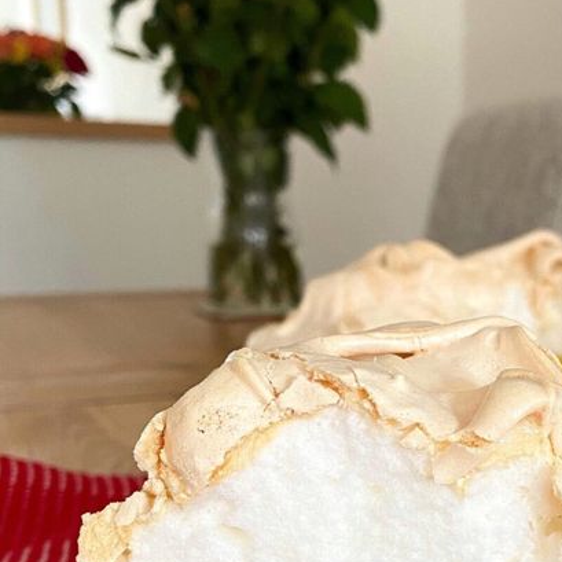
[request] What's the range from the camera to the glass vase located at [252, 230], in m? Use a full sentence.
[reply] From the viewpoint of this photo, the glass vase located at [252, 230] is 1.462m away.
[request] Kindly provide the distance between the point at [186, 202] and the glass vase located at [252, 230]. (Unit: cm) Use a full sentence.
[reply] distance from the point at [186, 202] to the glass vase located at [252, 230] is roughly 62.8cm
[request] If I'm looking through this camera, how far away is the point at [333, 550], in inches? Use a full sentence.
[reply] The camera sees the point at [333, 550] at a depth of 27.6in.
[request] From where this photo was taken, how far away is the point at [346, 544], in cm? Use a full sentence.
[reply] The estimated depth of the point at [346, 544] from the camera is 70.1cm.
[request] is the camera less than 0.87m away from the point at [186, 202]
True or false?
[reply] False
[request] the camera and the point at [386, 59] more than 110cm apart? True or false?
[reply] True
